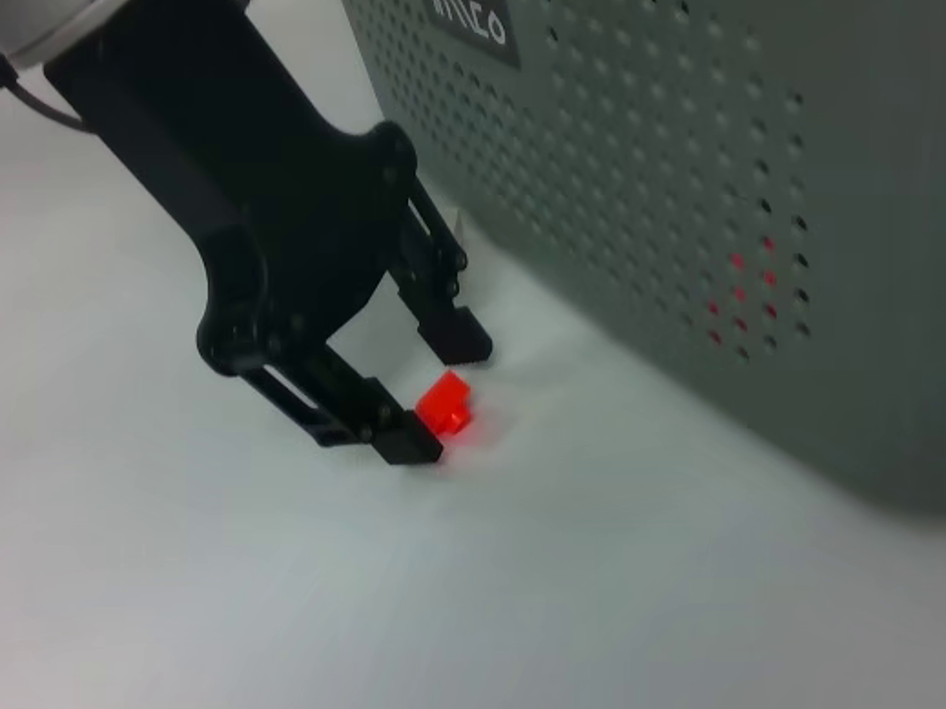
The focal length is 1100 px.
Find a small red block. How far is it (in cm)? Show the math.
Location: (445, 407)
Opposite edges: (428, 426), (467, 387)
Apparent size = √((467 − 428)² + (426 − 387)²) = 55 px
Physical size ≈ 1.7 cm
Depth = focal length × physical size / apparent size = 1100 × 1.7 / 55 = 34.0 cm
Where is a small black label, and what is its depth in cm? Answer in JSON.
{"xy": [465, 8], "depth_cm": 31.3}
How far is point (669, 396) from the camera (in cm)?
33.7
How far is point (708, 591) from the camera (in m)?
0.289
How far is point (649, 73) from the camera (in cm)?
25.1
